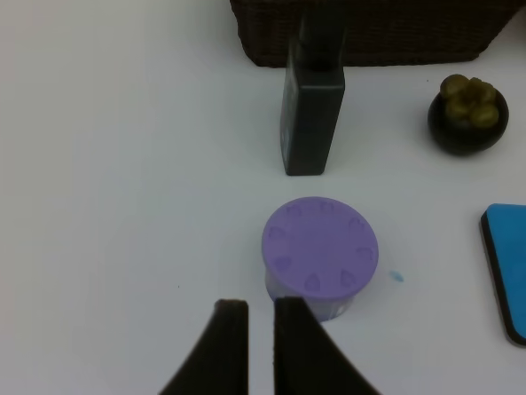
The purple-lidded tub at x=319, y=248 is the target. Which way does the dark basket at x=408, y=15 have to move in the image to reach it, right or left?
Answer:
Left
Tell me: does a rightward step of the gripper take it toward the bottle?
Answer:
Yes
With respect to the image's vertical axis, is the purple-lidded tub at x=319, y=248 displaced down or up from the dark basket at x=408, y=15?
Answer:
Down
Looking at the frame, which way is the bottle from the dark basket at x=408, y=15, up or down?
Answer:
Down
